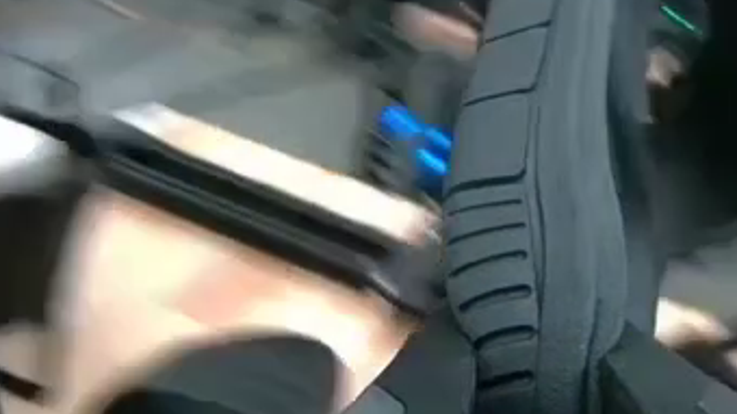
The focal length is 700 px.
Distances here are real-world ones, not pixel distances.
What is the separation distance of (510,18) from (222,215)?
20.28 inches

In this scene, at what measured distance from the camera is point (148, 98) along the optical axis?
10.423ft

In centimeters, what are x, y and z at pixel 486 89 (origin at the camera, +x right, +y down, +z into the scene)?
(1.7, -1.6, 9.8)

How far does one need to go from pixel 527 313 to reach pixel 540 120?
0.027 m

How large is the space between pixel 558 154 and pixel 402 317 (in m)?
0.453

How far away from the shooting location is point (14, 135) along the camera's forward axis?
0.325 meters

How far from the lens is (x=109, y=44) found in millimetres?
3724

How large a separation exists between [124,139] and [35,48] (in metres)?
3.108

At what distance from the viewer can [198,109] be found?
3.175m

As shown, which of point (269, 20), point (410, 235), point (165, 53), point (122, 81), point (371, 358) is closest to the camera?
point (371, 358)

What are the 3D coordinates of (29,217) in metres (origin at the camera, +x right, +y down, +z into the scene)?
(-0.179, 0.006, 0.403)

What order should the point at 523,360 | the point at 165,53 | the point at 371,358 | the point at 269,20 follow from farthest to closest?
the point at 269,20 > the point at 165,53 > the point at 371,358 > the point at 523,360

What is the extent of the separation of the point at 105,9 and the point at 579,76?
4.579m

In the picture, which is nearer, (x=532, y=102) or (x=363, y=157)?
(x=532, y=102)

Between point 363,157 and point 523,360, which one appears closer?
point 523,360

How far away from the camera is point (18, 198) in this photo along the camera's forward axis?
1.289 ft

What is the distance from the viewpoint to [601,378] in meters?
0.079

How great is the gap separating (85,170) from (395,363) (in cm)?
38.3

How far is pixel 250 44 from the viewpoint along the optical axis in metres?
4.289

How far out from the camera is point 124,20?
4.189 metres

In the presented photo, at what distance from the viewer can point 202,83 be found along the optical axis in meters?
3.518

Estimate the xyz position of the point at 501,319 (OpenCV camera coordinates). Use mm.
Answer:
(17, 14, 86)

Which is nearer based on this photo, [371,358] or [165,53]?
[371,358]
